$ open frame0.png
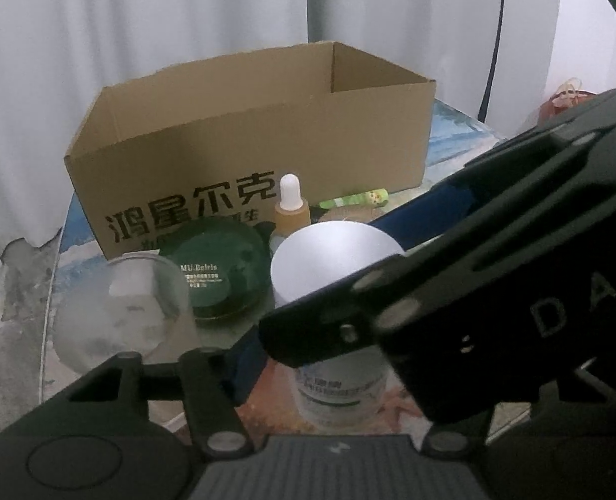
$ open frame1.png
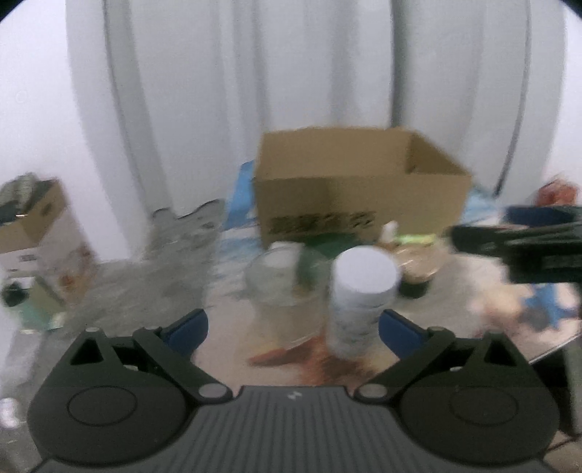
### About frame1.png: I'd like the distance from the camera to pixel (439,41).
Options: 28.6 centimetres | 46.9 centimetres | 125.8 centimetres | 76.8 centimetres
76.8 centimetres

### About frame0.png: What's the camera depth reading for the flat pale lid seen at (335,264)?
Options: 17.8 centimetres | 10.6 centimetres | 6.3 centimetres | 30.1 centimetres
10.6 centimetres

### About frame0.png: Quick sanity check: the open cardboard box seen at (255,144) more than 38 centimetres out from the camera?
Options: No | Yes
No

